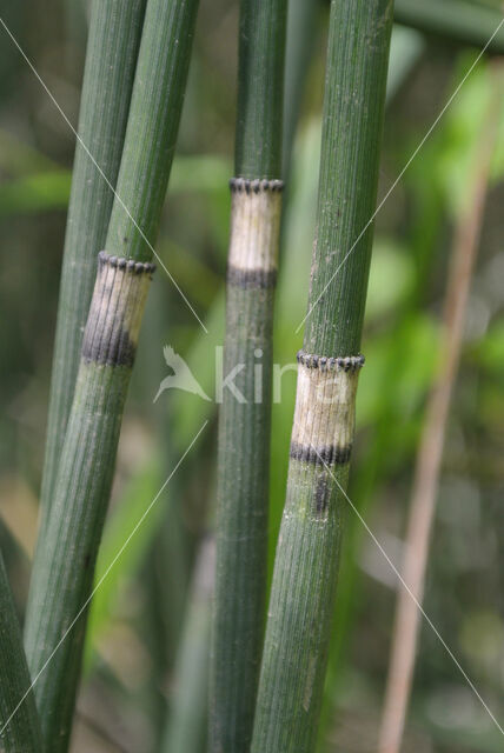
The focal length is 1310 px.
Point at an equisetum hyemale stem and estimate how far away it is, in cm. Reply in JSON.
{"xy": [244, 461], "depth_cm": 21.4}
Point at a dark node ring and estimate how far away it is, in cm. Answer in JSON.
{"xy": [331, 361], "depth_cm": 19.3}
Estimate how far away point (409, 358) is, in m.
0.317
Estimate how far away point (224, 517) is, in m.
0.217
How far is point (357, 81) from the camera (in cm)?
18.4
